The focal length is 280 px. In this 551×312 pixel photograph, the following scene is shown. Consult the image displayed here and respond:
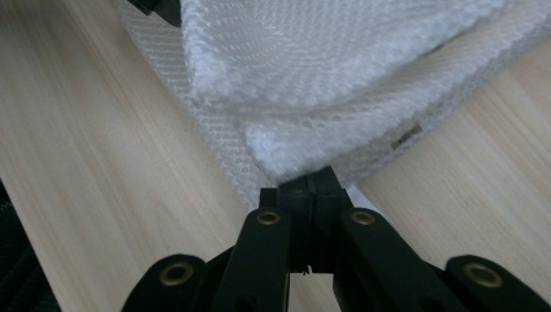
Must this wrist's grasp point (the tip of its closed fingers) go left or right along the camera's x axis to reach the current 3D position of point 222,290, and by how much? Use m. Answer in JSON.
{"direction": "left", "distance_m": 0.017}

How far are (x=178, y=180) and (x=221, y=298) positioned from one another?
10.6 cm

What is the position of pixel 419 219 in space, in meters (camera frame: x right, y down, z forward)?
(0.064, 0.028, 0.125)

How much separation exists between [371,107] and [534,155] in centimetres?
8.8

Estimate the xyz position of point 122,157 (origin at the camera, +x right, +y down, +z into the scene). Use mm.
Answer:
(-79, 1, 147)

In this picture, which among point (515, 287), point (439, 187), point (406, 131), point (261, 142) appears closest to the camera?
point (515, 287)

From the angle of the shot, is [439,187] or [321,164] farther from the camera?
[439,187]

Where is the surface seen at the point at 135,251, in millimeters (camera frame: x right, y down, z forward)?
(-68, 47, 137)

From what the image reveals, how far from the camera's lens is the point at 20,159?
0.503ft

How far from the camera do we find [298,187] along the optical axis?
74 millimetres

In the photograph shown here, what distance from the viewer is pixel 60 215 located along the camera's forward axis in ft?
0.476

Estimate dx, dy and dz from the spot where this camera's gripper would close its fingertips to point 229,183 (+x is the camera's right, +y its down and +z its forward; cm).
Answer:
(-3.1, 0.7, 2.5)

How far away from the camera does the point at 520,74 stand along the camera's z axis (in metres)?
0.129

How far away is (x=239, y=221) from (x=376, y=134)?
7.5 cm

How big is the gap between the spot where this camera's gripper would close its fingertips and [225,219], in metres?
0.046

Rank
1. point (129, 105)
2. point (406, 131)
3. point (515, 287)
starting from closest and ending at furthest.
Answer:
point (515, 287) → point (406, 131) → point (129, 105)

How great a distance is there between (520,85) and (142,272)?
0.197 meters

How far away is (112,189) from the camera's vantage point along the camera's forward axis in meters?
0.144

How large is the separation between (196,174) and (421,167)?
106 mm

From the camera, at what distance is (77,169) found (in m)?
0.149

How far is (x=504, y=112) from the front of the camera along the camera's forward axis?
0.128 m

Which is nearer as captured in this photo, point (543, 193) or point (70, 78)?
point (543, 193)

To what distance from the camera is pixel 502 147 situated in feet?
0.413

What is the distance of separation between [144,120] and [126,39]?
0.050 meters

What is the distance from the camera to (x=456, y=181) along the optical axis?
126mm

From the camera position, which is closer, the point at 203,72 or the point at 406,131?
the point at 203,72

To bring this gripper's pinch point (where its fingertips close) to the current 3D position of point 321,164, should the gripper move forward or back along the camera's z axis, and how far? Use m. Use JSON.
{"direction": "back", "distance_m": 0.029}
